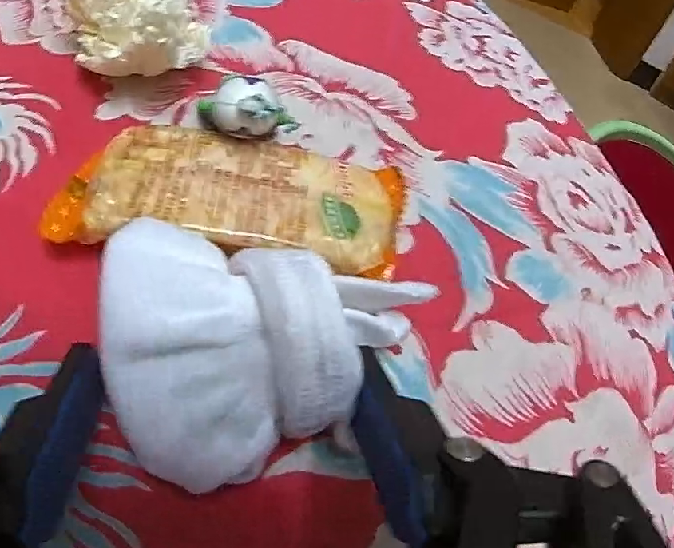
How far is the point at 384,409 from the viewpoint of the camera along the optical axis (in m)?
0.10

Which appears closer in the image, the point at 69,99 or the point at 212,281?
the point at 212,281

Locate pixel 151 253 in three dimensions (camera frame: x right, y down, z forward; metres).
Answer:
(-0.040, -0.004, 0.101)

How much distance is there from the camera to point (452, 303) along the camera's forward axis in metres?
0.17

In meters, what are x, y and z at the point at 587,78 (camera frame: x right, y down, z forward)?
(1.024, -0.711, 1.644)

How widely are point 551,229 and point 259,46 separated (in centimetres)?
15.3

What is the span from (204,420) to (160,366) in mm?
15

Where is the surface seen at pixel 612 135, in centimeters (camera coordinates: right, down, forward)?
(21.9, -9.7, 32.7)

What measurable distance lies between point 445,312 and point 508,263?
4.0 centimetres

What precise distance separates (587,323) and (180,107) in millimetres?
183

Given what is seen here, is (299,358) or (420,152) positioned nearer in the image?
(299,358)

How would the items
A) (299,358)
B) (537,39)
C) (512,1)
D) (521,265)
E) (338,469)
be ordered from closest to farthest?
(299,358) < (338,469) < (521,265) < (537,39) < (512,1)

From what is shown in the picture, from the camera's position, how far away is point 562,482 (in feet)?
0.27

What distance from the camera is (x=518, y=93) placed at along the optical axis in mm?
257

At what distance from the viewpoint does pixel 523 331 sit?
0.558 ft

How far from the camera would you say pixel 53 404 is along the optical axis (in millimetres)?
81

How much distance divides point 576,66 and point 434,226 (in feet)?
6.32

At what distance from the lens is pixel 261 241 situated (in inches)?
5.07

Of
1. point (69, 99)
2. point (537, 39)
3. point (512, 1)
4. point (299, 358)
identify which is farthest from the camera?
point (512, 1)

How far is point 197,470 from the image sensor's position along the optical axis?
0.10 m

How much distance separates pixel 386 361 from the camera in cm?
14.7

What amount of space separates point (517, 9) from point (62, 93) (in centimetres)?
208.4

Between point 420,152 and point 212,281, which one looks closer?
point 212,281
